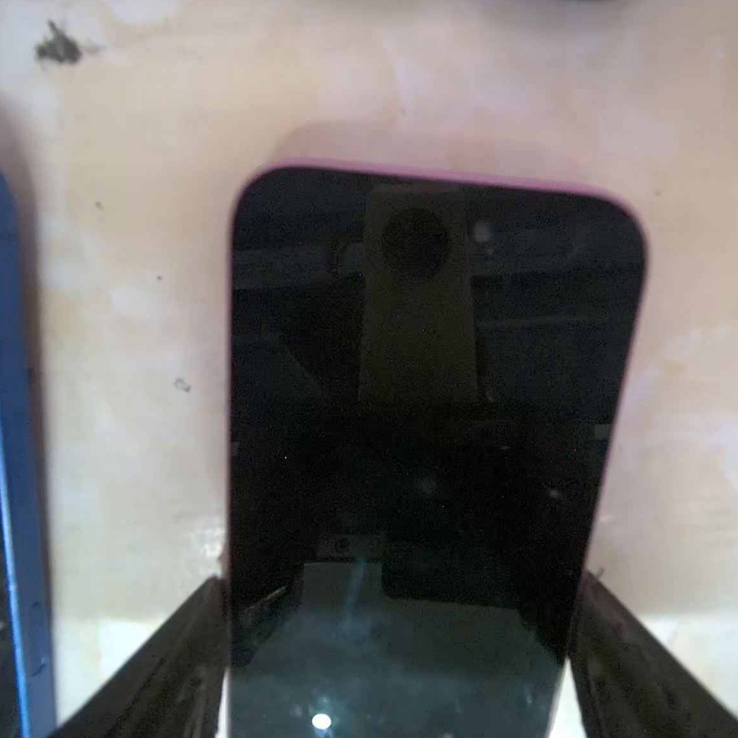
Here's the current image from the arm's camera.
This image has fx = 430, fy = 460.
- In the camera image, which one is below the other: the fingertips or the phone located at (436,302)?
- the fingertips
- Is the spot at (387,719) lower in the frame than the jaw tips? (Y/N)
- Y
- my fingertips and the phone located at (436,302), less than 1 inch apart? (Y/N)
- N
